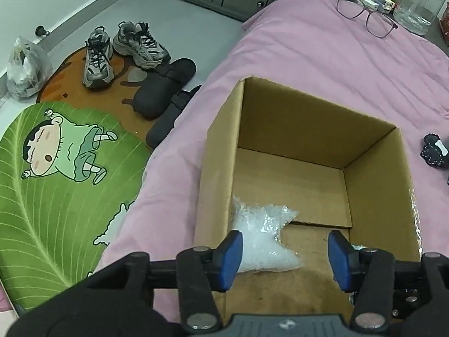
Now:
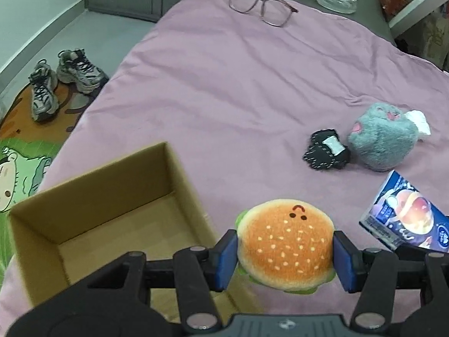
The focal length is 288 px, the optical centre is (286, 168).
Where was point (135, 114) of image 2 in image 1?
hidden
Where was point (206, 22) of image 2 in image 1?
[325, 21]
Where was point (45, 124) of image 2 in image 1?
[97, 92]
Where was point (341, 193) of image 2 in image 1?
[448, 186]
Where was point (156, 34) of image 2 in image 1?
[281, 20]
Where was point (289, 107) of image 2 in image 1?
[405, 111]
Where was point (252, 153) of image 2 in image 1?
hidden
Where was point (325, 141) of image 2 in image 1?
[436, 143]
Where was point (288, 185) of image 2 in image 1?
[415, 174]
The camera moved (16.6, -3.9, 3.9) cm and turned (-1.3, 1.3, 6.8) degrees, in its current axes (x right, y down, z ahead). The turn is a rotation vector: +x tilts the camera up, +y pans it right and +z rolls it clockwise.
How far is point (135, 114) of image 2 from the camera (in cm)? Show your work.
Match in image 1: hidden, so can't triangulate
Estimated depth ≈ 32.0 cm
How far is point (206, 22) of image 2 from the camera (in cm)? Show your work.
Match in image 1: (325, 21)
Lens distortion: too large to triangulate
Estimated depth ≈ 43.8 cm
